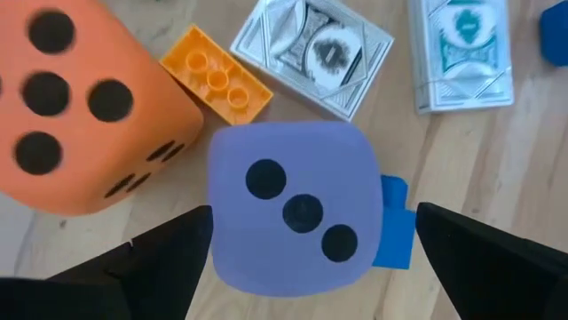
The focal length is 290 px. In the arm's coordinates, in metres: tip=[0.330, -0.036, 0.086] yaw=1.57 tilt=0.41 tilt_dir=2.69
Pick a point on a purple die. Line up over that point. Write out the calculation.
Purple die: at (293, 204)
Going straight down, the gripper lands at: (304, 208)
Gap right in the image ~ -0.005 m
Gap up in the image ~ 0.001 m
Image right, in the arm's axes = (cos(yaw), sin(yaw)) = (cos(1.57), sin(1.57)) = (0.001, 1.000)
Image up, in the arm's axes = (-sin(yaw), cos(yaw)) = (-1.000, 0.001)
Move = gap right * image right + gap up * image up = -0.005 * (0.001, 1.000) + 0.001 * (-1.000, 0.001) = (-0.001, -0.005) m
Target = tip + move = (0.330, -0.036) + (-0.001, -0.005) = (0.329, -0.041) m
Length of the move = sqrt((-0.001)**2 + (-0.005)**2) = 0.005 m
Lined up before moving (within 0.02 m)? 0.005 < 0.02, so yes
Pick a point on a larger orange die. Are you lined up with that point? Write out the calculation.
Larger orange die: at (80, 115)
Going straight down, the gripper lands at: (304, 208)
Gap right in the image ~ -0.087 m
Gap up in the image ~ 0.037 m
Image right, in the arm's axes = (cos(yaw), sin(yaw)) = (cos(1.57), sin(1.57)) = (0.001, 1.000)
Image up, in the arm's axes = (-sin(yaw), cos(yaw)) = (-1.000, 0.001)
Move = gap right * image right + gap up * image up = -0.087 * (0.001, 1.000) + 0.037 * (-1.000, 0.001) = (-0.037, -0.087) m
Target = tip + move = (0.330, -0.036) + (-0.037, -0.087) = (0.293, -0.123) m
Length of the move = sqrt((-0.037)**2 + (-0.087)**2) = 0.095 m
Lined up (within 0.02 m)? 0.095 >= 0.02, so no
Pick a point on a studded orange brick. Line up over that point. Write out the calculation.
Studded orange brick: at (218, 84)
Going straight down, the gripper lands at: (304, 208)
Gap right in the image ~ -0.038 m
Gap up in the image ~ 0.067 m
Image right, in the arm's axes = (cos(yaw), sin(yaw)) = (cos(1.57), sin(1.57)) = (0.001, 1.000)
Image up, in the arm's axes = (-sin(yaw), cos(yaw)) = (-1.000, 0.001)
Move = gap right * image right + gap up * image up = -0.038 * (0.001, 1.000) + 0.067 * (-1.000, 0.001) = (-0.067, -0.038) m
Target = tip + move = (0.330, -0.036) + (-0.067, -0.038) = (0.263, -0.074) m
Length of the move = sqrt((-0.067)**2 + (-0.038)**2) = 0.077 m
Lined up before moving (within 0.02 m)? 0.077 >= 0.02, so no
